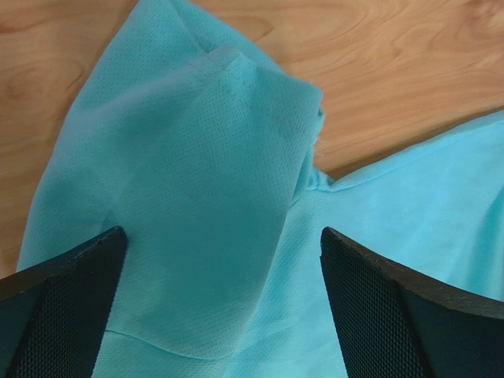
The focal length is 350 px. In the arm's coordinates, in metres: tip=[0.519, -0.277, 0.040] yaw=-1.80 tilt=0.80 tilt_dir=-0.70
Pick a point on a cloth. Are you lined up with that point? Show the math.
Cloth: at (181, 164)
Spot straight below the gripper: (207, 225)
Gap right in the picture ≈ -0.013 m
Gap up in the picture ≈ 0.029 m
Picture right, in the arm's axes = (cos(yaw), sin(yaw)) = (cos(-1.80), sin(-1.80)) = (-0.227, -0.974)
Picture up, in the arm's axes = (-sin(yaw), cos(yaw)) = (0.974, -0.227)
Move = gap right * picture right + gap up * picture up = -0.013 * (-0.227, -0.974) + 0.029 * (0.974, -0.227) = (0.031, 0.006) m
Goal = tip + move = (0.519, -0.277) + (0.031, 0.006) = (0.550, -0.271) m
Distance to move = sqrt(0.031^2 + 0.006^2) = 0.032 m
Lined up (within 0.02 m)? 0.032 >= 0.02, so no
